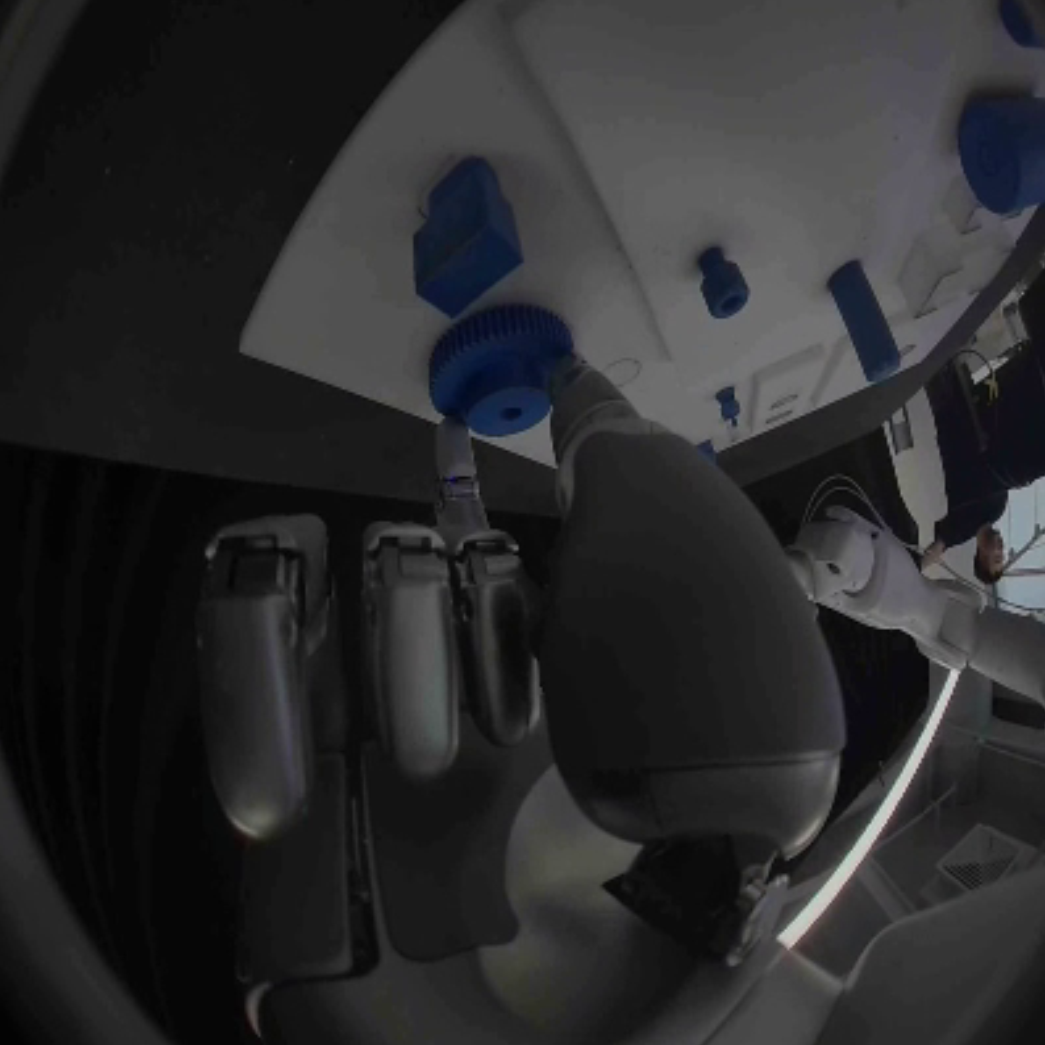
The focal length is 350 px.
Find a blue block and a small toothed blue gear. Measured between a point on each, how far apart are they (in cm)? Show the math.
Blue block: at (469, 240), depth: about 6.0 cm
Small toothed blue gear: at (490, 372), depth: about 11.7 cm
Difference in the image plane: about 0.7 cm
Depth difference = 11.7 - 6.0 = 5.7 cm
Total distance = sqrt(difference in the image plane^2 + depth difference^2) = sqrt(0.7^2 + 5.7^2) = 5.7 cm
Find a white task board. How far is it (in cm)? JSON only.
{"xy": [601, 111], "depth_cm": 5.1}
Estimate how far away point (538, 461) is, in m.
0.264
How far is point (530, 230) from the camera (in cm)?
8.8
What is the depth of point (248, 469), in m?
0.162
